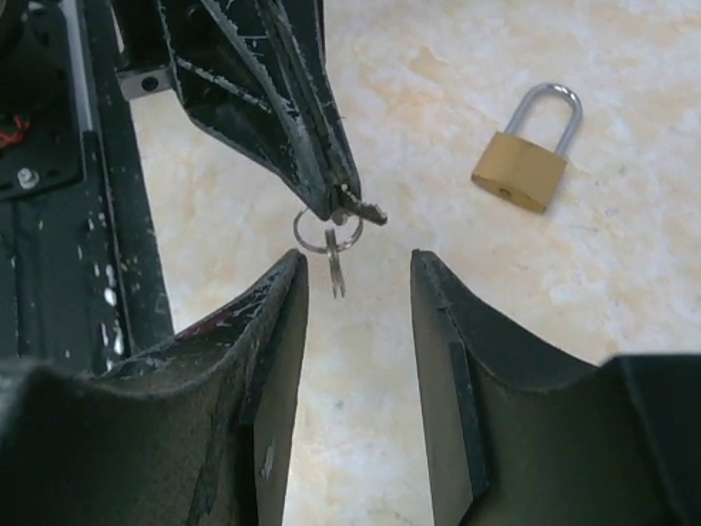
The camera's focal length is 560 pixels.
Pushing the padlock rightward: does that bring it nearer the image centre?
no
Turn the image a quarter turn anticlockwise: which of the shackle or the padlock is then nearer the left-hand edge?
the shackle
